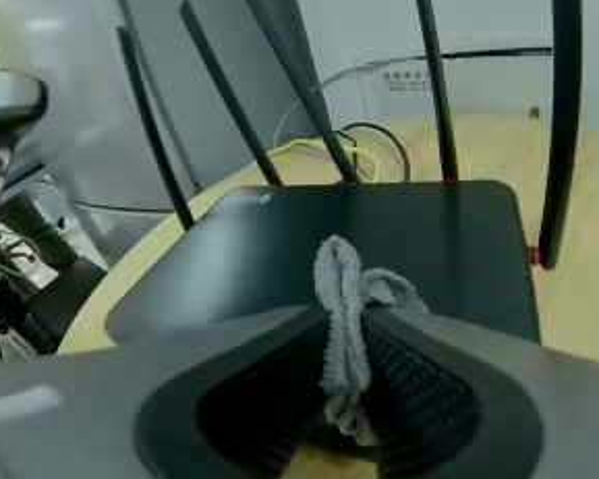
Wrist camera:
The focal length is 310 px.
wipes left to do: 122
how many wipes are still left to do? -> there are 122 wipes left to do.
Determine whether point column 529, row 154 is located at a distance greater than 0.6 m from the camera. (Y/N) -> N
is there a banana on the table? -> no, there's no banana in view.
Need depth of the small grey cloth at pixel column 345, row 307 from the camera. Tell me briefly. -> Roughly 0.110 m from the viewpoint.
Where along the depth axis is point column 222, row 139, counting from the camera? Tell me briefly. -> 0.526 m, roughly.
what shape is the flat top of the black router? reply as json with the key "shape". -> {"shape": "rectangle with rounded corners"}
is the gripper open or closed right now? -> it's closed on a piece of grey fabric.
